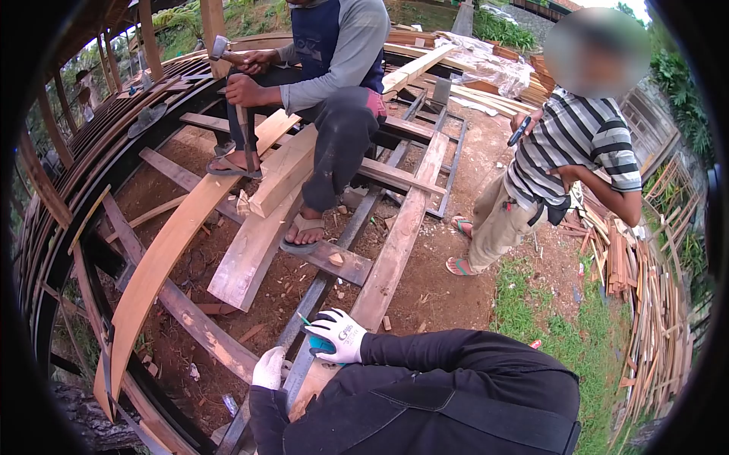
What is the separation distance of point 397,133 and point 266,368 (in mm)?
1292

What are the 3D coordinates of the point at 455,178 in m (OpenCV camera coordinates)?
(0.827, -0.423, 2.070)

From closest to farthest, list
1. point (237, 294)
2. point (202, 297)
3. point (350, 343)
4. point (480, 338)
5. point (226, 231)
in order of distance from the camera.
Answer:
point (480, 338) → point (350, 343) → point (237, 294) → point (202, 297) → point (226, 231)

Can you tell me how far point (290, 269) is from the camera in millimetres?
1479

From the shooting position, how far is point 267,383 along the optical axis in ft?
1.258

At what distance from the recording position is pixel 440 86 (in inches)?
100.69

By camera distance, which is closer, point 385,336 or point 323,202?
point 385,336

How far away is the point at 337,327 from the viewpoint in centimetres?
46.1

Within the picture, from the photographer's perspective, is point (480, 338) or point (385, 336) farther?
point (385, 336)

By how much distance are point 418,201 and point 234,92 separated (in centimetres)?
74.5

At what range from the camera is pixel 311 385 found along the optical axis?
417 millimetres

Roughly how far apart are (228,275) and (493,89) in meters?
5.311

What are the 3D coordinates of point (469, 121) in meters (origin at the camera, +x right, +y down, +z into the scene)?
(1.401, -1.417, 2.791)

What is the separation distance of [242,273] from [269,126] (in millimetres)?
892

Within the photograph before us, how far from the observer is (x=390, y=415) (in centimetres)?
17.9

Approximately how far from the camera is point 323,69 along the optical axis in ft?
1.966

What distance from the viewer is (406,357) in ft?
1.313

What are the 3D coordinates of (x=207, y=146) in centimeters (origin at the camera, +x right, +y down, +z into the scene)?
(-212.5, -102.0, 243.2)

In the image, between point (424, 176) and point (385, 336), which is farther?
point (424, 176)

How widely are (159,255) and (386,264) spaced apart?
0.873m

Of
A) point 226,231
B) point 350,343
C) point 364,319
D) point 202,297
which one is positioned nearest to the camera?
point 350,343

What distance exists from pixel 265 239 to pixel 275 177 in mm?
197

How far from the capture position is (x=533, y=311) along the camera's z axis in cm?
137.9
